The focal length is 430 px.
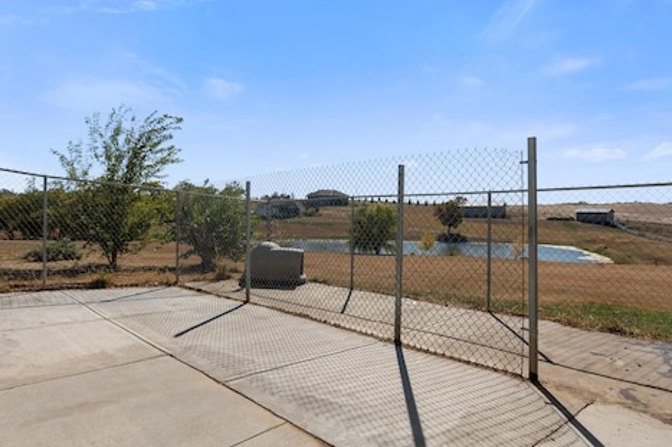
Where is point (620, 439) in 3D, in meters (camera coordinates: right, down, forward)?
(1.80, 1.38, 2.91)

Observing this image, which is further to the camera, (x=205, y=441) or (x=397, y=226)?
(x=397, y=226)

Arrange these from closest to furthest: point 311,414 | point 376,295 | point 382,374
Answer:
1. point 311,414
2. point 382,374
3. point 376,295

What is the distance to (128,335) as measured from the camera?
456 centimetres

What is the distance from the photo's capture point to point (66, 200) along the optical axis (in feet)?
33.0

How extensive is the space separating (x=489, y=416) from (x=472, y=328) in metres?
2.86

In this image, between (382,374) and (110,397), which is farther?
(382,374)

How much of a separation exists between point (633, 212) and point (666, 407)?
6.56 feet

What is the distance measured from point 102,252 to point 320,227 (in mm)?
6534

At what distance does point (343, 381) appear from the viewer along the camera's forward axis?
3586 millimetres

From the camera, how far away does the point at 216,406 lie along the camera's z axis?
2953 mm

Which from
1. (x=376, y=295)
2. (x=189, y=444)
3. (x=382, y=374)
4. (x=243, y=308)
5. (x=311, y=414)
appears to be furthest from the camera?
(x=376, y=295)

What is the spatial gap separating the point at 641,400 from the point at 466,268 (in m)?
9.77

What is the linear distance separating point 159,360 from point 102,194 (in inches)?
319

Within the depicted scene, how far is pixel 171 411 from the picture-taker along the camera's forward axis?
282cm

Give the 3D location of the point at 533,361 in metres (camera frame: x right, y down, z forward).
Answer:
(1.72, 1.22, 3.95)

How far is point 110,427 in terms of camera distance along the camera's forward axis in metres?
2.54

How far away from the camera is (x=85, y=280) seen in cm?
817

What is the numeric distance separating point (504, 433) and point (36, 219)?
10.1 metres

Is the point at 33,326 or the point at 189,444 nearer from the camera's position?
the point at 189,444

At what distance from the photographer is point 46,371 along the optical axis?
11.1 ft

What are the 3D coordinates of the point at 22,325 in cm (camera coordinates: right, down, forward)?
(-374, 122, 469)

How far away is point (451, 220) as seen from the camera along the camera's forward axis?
19.4ft
